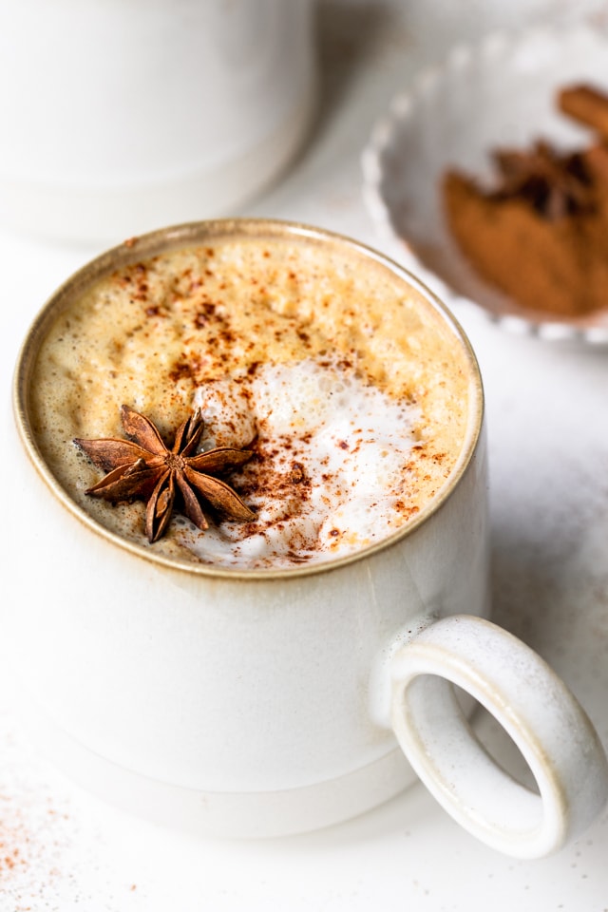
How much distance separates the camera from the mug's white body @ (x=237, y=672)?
Approx. 30.5 centimetres.

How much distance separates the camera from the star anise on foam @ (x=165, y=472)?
Approx. 32.2 centimetres.

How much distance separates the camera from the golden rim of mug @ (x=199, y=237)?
Approx. 35.1 centimetres.

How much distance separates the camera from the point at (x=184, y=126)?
Approx. 43.0 centimetres.

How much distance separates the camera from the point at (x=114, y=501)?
Approx. 31.7 centimetres.

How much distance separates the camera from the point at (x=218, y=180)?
Approx. 44.8 centimetres.

